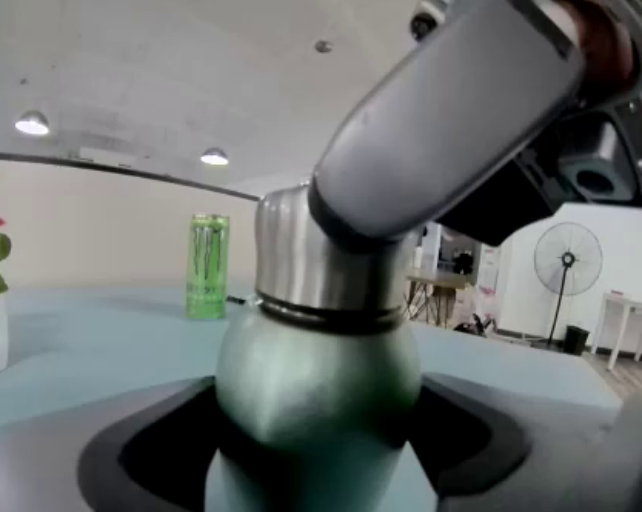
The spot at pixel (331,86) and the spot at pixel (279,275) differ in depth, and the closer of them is the spot at pixel (279,275).
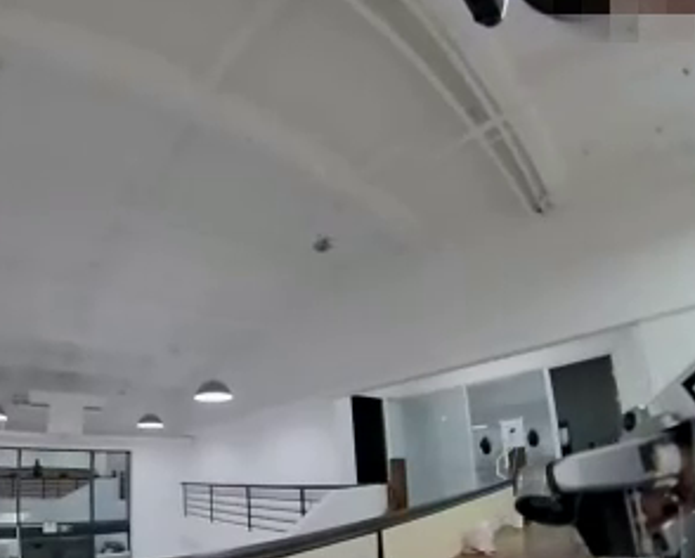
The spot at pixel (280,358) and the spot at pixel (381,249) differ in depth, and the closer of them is the spot at pixel (381,249).
